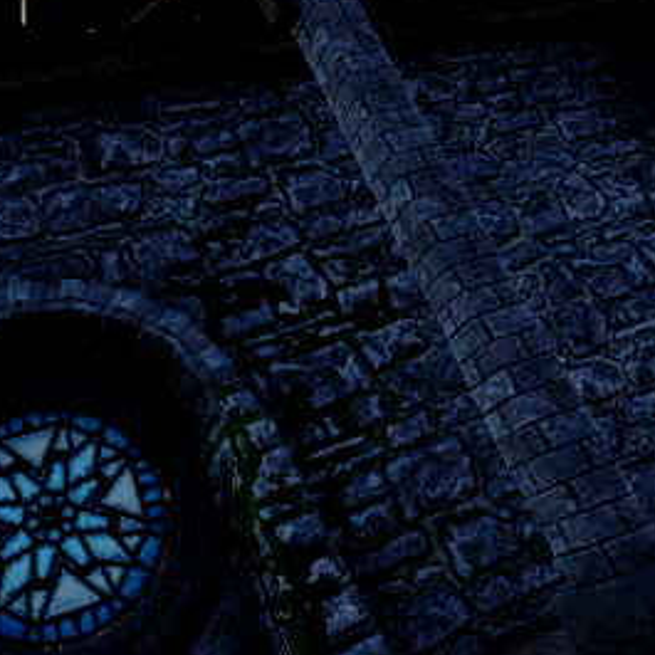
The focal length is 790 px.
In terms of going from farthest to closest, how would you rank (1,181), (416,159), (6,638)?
(1,181)
(6,638)
(416,159)

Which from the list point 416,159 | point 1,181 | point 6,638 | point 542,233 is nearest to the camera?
point 416,159

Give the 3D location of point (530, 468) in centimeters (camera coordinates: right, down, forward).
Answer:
(99, 69, 422)

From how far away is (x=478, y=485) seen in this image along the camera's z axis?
23.1 feet

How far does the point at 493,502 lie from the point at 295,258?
274cm

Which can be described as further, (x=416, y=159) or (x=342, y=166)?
(x=342, y=166)

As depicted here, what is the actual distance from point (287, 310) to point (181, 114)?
236cm

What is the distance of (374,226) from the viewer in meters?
7.92

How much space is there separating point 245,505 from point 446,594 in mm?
1709

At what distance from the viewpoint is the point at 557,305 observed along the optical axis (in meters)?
8.17

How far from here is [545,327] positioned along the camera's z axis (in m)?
8.00

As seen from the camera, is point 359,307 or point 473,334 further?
point 359,307

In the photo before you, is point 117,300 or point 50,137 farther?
point 50,137

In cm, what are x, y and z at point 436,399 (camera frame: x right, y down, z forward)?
(92, 61, 729)

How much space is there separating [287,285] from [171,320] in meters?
1.19

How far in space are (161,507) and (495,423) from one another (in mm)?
3904

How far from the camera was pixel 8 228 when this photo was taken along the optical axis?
668 cm

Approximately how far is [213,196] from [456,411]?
299 cm

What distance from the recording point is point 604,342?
26.7ft

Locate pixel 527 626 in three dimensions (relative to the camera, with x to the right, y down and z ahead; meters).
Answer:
(1.52, 2.32, 6.66)

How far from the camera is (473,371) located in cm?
445

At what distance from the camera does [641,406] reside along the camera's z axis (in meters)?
7.94

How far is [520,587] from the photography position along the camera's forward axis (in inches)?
267
